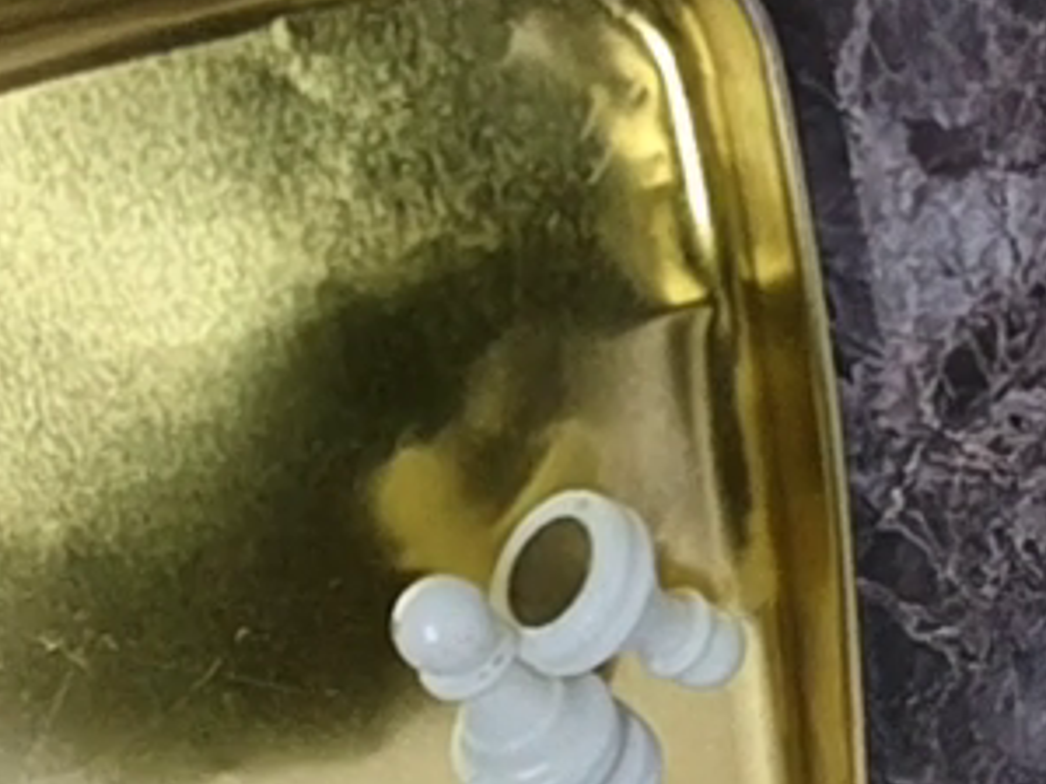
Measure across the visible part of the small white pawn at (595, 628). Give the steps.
True size ≈ 1.2 cm
Edges: (549, 673), (655, 571)
Apparent size = √((655 - 549)² + (673 - 571)²) = 147 px
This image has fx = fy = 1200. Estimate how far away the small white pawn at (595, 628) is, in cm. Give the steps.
Depth = focal length · true size / apparent size = 1200 · 1.2 / 147 = 9.8 cm
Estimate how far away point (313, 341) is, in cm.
9.6
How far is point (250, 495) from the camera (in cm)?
9.9
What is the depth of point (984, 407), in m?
0.114
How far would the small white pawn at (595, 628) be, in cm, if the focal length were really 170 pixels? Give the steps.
Depth = focal length · true size / apparent size = 170 · 1.2 / 147 = 1.4 cm
